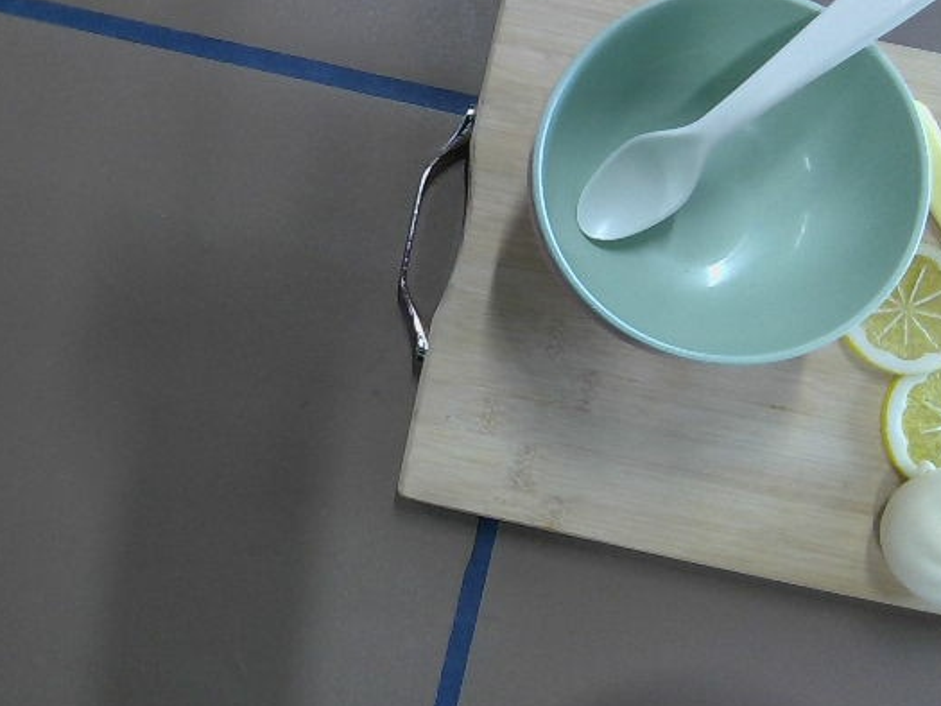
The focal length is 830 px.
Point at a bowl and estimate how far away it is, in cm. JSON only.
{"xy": [750, 226], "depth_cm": 33.9}
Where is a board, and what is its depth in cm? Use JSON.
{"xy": [606, 421], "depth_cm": 36.0}
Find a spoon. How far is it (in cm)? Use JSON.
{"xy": [660, 181], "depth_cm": 32.7}
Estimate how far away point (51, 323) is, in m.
0.38
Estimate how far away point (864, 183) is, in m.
0.31
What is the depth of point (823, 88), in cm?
31.0
